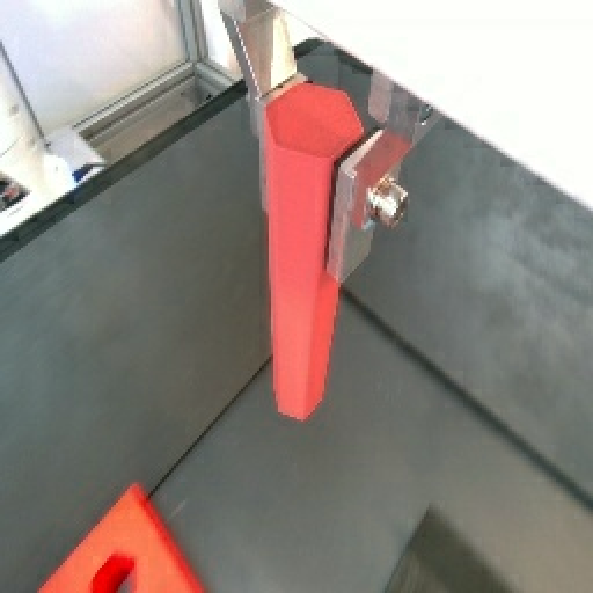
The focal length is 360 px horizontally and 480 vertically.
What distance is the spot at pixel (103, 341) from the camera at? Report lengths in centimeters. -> 34
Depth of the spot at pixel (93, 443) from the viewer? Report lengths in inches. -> 13
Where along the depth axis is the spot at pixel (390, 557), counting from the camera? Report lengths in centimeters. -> 34
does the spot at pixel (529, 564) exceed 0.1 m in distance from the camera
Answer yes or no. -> yes
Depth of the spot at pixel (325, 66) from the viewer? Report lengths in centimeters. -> 47
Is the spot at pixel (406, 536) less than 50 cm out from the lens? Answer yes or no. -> yes
